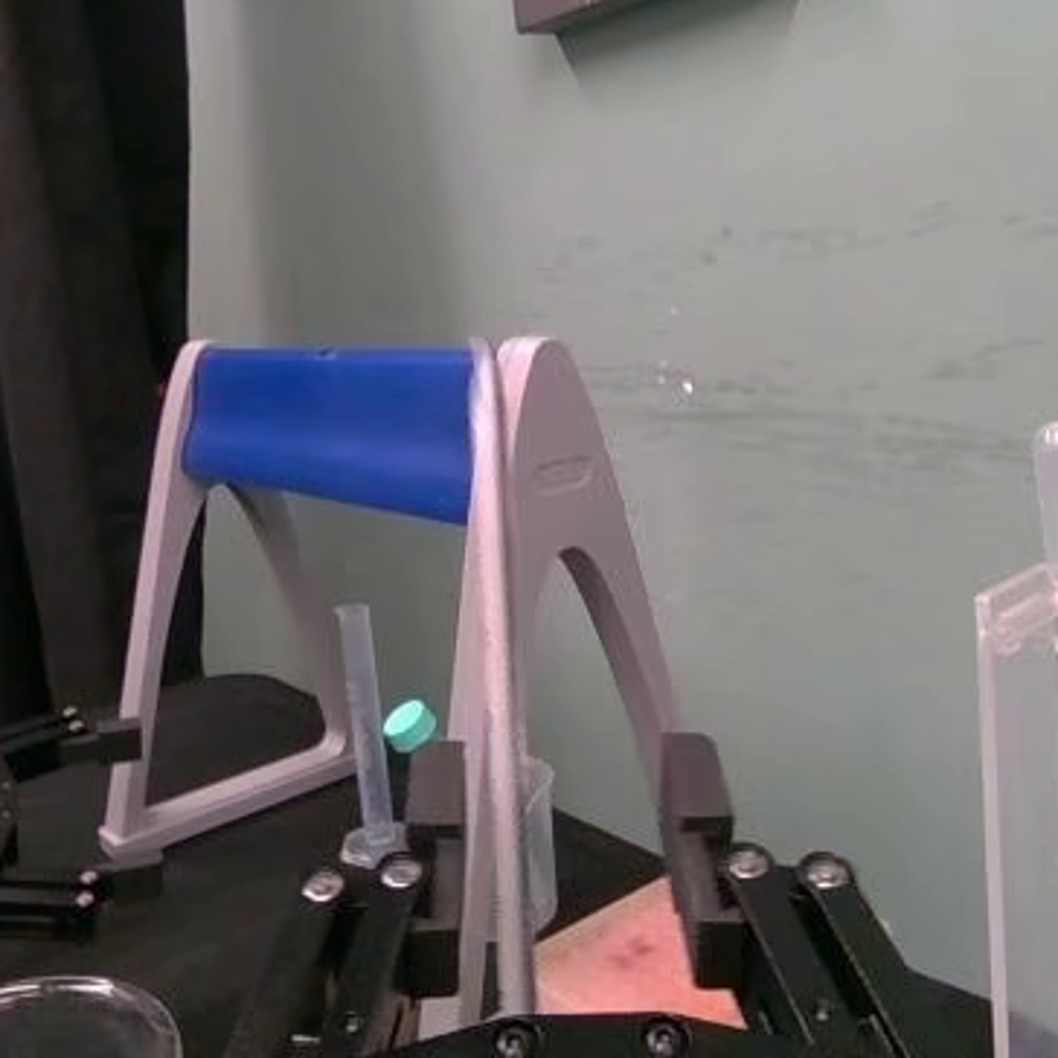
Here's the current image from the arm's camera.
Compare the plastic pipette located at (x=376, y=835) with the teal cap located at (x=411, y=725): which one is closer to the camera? The teal cap.
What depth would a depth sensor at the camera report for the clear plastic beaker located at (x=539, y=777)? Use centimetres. 53.4 centimeters.
